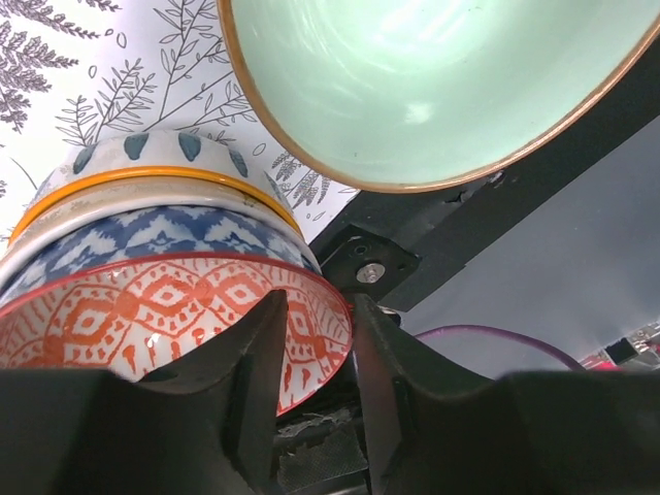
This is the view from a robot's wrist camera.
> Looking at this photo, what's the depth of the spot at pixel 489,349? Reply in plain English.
Approximately 43.7 cm.
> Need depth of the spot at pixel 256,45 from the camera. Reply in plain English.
9.7 cm.
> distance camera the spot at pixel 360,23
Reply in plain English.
13.2 cm.
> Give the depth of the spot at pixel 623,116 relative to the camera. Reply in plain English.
The depth is 22.5 cm.
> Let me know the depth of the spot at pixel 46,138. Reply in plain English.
About 16.2 cm from the camera.
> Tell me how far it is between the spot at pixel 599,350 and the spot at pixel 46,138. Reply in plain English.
Straight line: 64.9 cm.
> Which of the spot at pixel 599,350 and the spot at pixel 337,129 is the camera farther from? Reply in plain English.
My answer is the spot at pixel 599,350.
